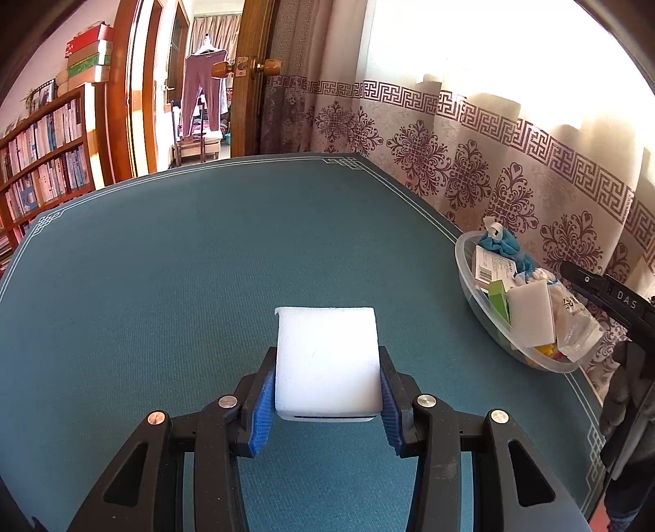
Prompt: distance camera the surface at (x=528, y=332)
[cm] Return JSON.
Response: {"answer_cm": 17.1}

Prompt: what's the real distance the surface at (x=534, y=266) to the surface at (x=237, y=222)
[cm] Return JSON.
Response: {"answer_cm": 38.8}

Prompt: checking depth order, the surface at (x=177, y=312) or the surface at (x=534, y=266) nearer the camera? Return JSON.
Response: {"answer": "surface at (x=177, y=312)"}

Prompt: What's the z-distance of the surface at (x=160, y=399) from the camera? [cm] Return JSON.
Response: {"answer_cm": 13.1}

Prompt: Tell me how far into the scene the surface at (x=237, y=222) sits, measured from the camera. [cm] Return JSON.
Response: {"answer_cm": 27.9}

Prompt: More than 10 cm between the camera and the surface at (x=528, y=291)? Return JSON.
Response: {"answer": true}

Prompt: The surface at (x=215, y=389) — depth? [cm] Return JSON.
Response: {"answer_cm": 14.7}

